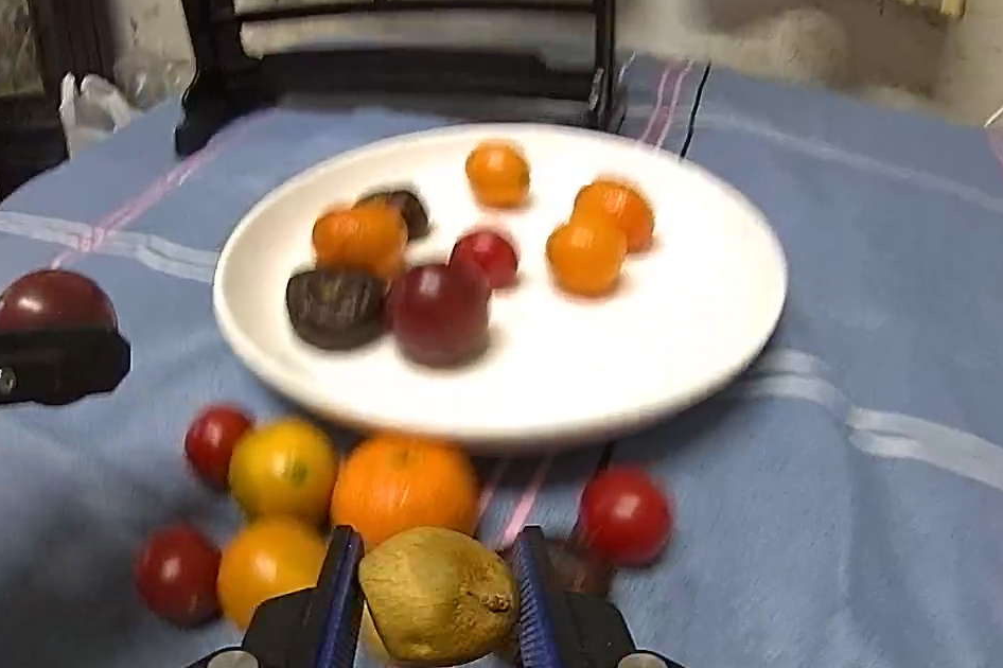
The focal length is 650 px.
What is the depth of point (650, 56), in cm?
58.0
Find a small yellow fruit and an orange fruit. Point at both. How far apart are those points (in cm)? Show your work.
Small yellow fruit: at (438, 594), depth ~ 10.4 cm
Orange fruit: at (397, 484), depth ~ 19.0 cm
Offset in the image plane ~ 1.3 cm
Depth offset = 19.0 - 10.4 = 8.6 cm
Distance = sqrt(offset in the image plane**2 + depth offset**2) = sqrt(1.3**2 + 8.6**2) = 8.7 cm
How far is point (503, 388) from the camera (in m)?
0.253
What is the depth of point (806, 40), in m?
0.859
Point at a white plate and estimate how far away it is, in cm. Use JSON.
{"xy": [568, 369], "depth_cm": 25.9}
